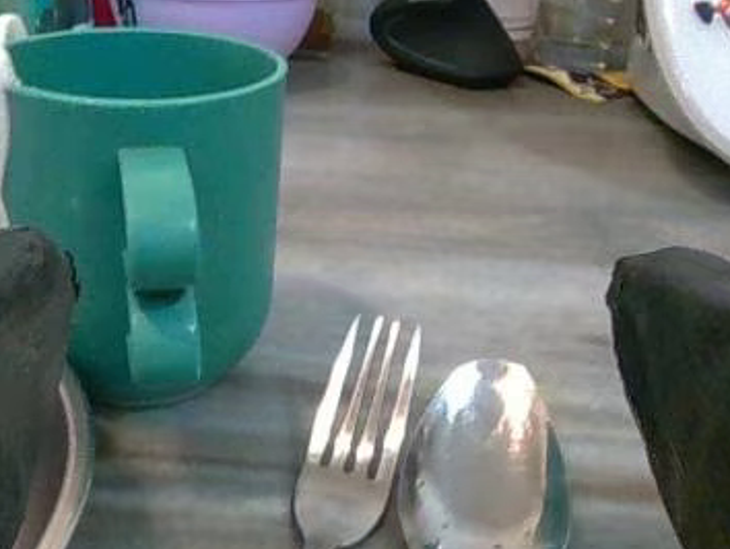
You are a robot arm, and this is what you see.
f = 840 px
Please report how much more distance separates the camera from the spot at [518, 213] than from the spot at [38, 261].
30.1 centimetres
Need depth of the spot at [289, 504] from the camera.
20.7 centimetres
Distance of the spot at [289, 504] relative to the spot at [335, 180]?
22.0 centimetres
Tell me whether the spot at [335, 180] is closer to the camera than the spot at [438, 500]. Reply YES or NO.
NO
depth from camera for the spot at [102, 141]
18.4 centimetres
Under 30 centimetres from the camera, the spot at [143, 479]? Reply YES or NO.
YES
